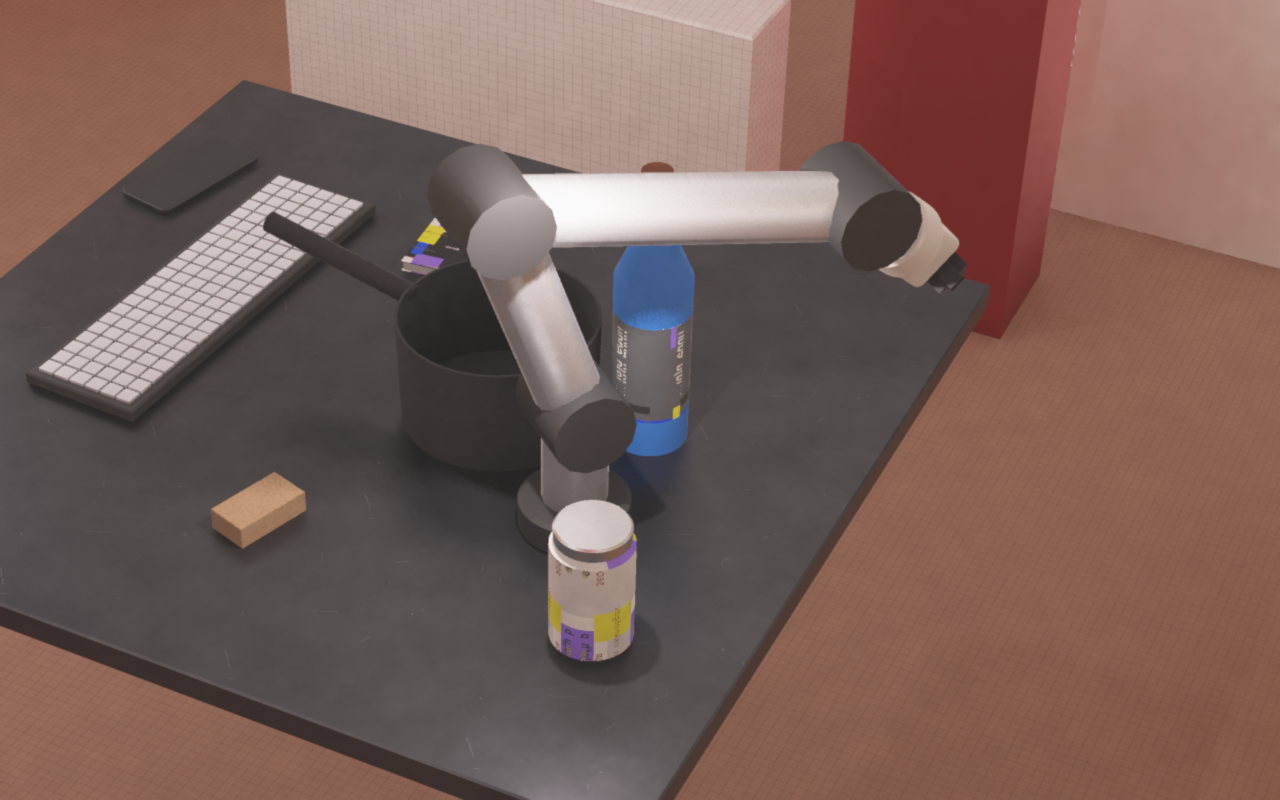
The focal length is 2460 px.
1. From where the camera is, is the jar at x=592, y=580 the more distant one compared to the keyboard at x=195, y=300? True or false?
False.
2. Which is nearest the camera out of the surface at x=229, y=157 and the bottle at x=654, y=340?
The bottle at x=654, y=340.
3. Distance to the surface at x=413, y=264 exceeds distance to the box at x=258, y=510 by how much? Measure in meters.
0.35 m.
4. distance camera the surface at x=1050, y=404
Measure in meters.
3.76 m.
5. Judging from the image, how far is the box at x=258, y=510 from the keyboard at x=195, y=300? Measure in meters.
0.36 m.
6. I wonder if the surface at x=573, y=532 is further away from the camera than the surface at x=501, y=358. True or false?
False.
